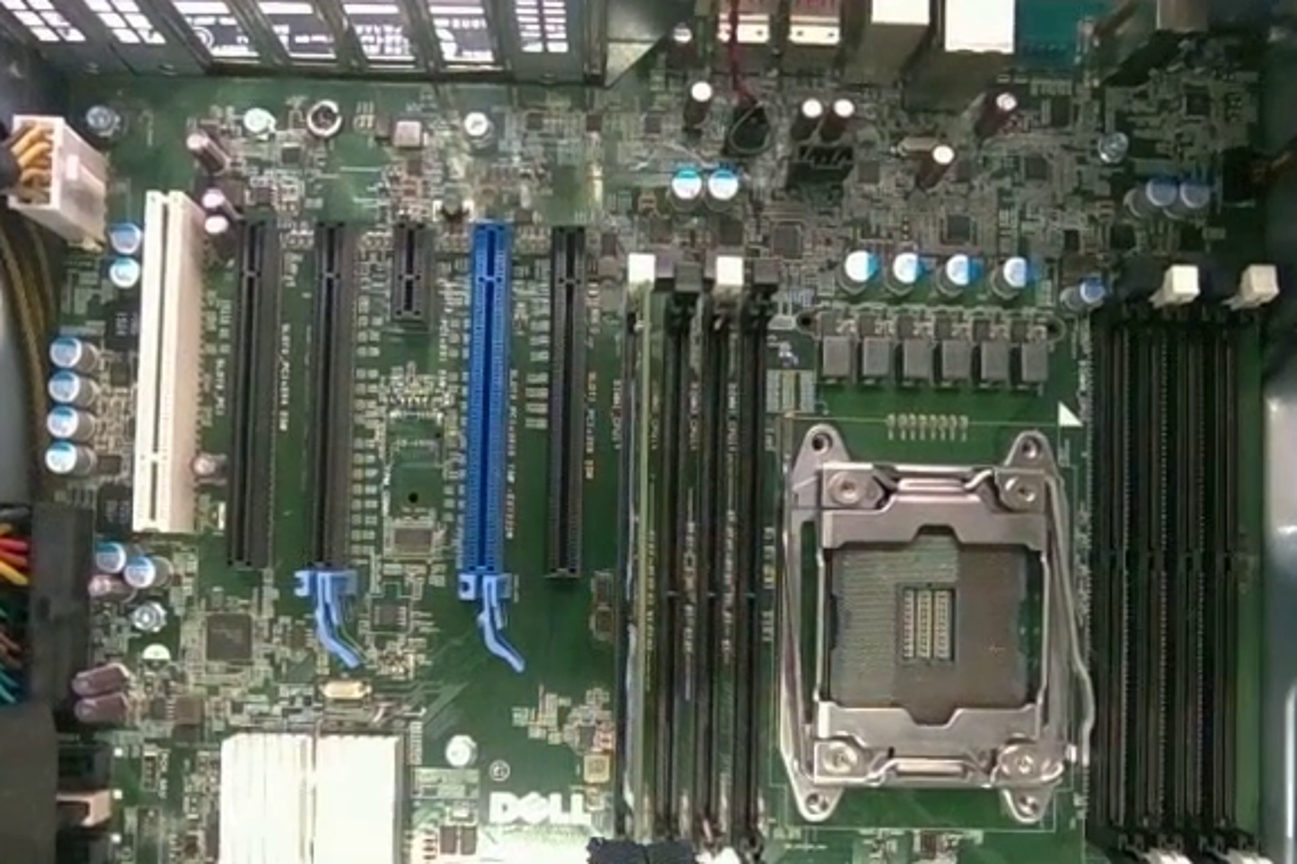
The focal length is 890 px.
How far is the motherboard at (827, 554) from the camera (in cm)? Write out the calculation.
True size ≈ 30.7 cm
Edges: (98, 554), (1255, 554)
Size in the image = 1255 - 98 = 1157 px
Distance = focal length · true size / size in the image = 890 · 30.7 / 1157 = 23.6 cm
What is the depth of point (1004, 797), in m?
0.236
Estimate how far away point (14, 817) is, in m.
0.196
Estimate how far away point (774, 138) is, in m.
0.240
